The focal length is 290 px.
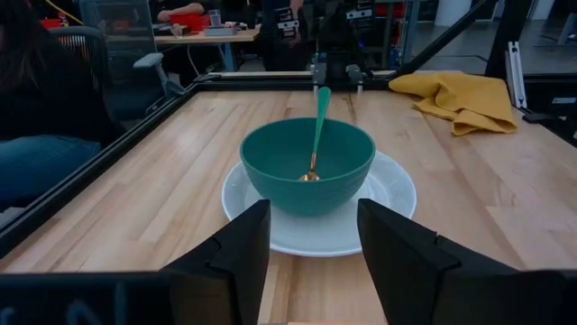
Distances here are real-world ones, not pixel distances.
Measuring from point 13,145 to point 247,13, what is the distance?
206.6cm

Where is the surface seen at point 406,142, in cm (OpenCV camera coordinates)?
(19.6, -4.0, 49.5)

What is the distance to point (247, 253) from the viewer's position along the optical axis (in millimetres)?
68

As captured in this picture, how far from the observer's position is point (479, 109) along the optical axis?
56.6 centimetres

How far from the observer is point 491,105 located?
575 millimetres

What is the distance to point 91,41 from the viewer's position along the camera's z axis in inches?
51.21

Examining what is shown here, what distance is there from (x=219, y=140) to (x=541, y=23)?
602.3 cm

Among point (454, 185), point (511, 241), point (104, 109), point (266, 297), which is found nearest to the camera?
point (266, 297)

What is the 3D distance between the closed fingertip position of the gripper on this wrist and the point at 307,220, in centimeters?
22.1

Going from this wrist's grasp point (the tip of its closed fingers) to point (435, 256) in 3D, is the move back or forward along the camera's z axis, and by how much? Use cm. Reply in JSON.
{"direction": "back", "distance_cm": 4.5}

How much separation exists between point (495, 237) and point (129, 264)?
0.37 meters

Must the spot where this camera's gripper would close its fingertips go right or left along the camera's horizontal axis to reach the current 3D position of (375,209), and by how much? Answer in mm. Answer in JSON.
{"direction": "right", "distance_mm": 17}

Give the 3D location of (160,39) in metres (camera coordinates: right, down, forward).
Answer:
(-0.926, -0.896, 2.052)

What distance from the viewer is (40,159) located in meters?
1.01

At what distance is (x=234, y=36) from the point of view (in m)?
2.07

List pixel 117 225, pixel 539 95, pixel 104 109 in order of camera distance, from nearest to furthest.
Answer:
pixel 117 225 → pixel 539 95 → pixel 104 109

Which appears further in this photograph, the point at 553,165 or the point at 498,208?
the point at 553,165

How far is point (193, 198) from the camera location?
377 mm

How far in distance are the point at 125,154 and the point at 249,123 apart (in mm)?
226

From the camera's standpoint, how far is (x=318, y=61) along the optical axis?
71.4 centimetres

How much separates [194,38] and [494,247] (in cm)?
222.1

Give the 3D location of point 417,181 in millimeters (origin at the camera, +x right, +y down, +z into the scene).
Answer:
(172, 22, 394)

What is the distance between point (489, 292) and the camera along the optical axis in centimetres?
4.8

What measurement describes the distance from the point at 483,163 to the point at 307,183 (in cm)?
32.1

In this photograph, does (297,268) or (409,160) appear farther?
(409,160)

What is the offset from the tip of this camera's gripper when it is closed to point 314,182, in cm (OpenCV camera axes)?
(1.1, -0.4, 15.1)
